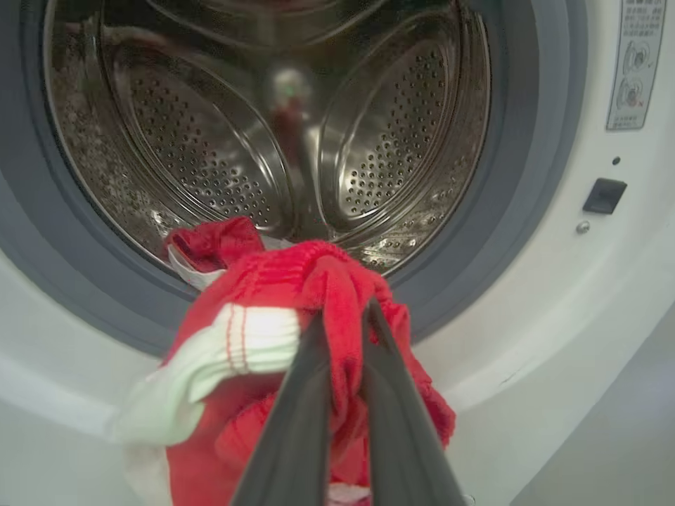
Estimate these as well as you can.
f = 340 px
Estimate how far from the lens the washing machine at (x=601, y=294) is. Give it in mm. Use a full sentence.
In camera coordinates, the washing machine at (x=601, y=294) has a depth of 235 mm.
What is the true 3D distance from the washing machine at (x=601, y=294) to pixel (x=64, y=254)? Give it in mm. Tell me briefly.
Straight-line distance, the washing machine at (x=601, y=294) to pixel (x=64, y=254): 356 mm.
Estimate the distance between the camera and pixel (x=181, y=106). Give it in mm. Use a full sentence.
Pixel (x=181, y=106) is at a depth of 504 mm.
From where the camera is, is pixel (x=34, y=427) the more distant one compared to pixel (x=64, y=254)?
Yes
Could you estimate how far pixel (x=481, y=405) is from the camera? Give it in mm. Use a full sentence.
Pixel (x=481, y=405) appears at a camera distance of 277 mm.
